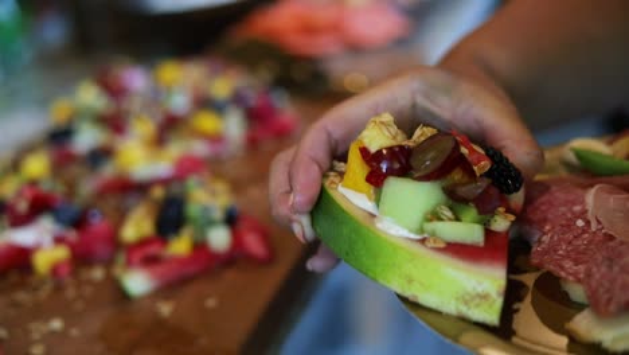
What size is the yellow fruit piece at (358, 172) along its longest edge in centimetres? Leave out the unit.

2.8

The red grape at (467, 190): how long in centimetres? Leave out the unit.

2.1

